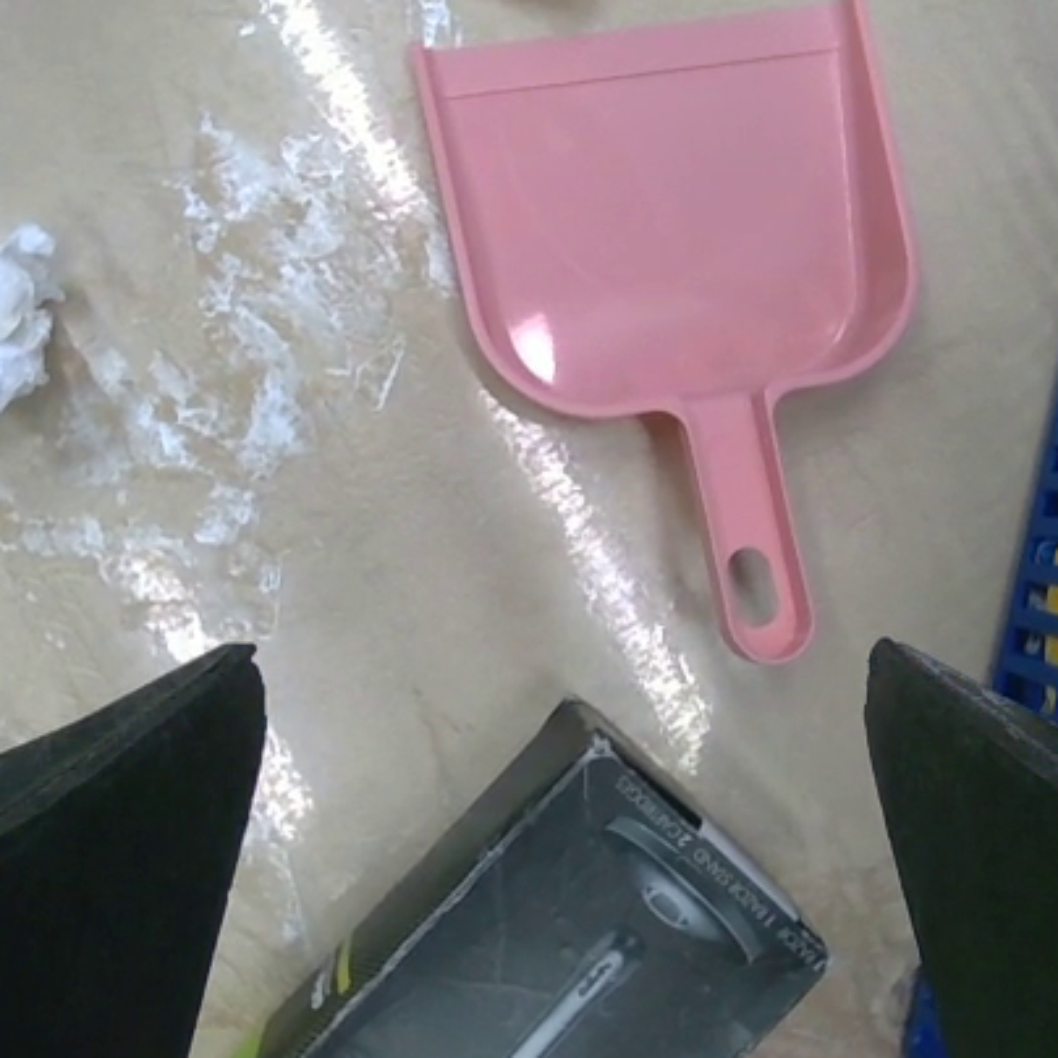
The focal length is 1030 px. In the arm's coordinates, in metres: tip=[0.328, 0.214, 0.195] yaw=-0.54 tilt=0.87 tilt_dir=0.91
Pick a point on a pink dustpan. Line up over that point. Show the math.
Pink dustpan: at (676, 210)
Spot straight below the gripper: (488, 592)
Gap right in the image ~ 0.061 m
Gap up in the image ~ 0.123 m
Image right, in the arm's axes = (cos(yaw), sin(yaw)) = (cos(-0.54), sin(-0.54)) = (0.858, -0.514)
Image up, in the arm's axes = (-sin(yaw), cos(yaw)) = (0.514, 0.858)
Move = gap right * image right + gap up * image up = 0.061 * (0.858, -0.514) + 0.123 * (0.514, 0.858) = (0.116, 0.074) m
New position = tip + move = (0.328, 0.214) + (0.116, 0.074) = (0.444, 0.288) m
Distance to move = sqrt(0.116**2 + 0.074**2) = 0.138 m
Already lined up (within 0.02 m)? 0.138 >= 0.02, so no
